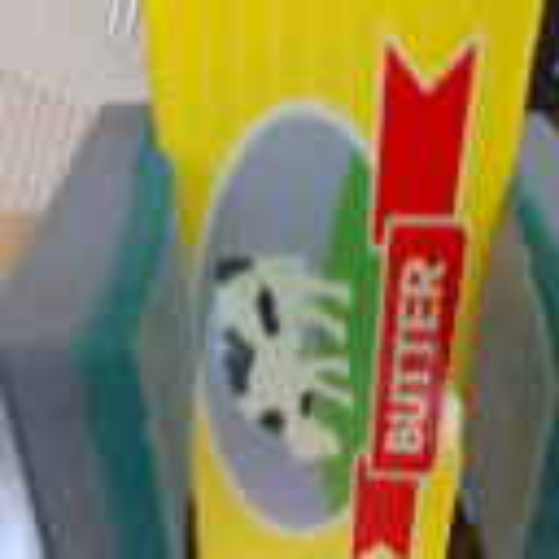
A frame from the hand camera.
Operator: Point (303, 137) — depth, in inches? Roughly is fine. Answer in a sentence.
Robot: From the viewpoint of this photo, point (303, 137) is 3 inches away.
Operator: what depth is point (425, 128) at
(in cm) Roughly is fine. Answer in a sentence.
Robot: The depth of point (425, 128) is 7 centimeters.
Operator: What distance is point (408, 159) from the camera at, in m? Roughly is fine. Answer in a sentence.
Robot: The distance from the camera to point (408, 159) is 0.07 meters.
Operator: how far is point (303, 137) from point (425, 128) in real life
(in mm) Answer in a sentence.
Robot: The distance of point (425, 128) from point (303, 137) is about 15 millimeters.
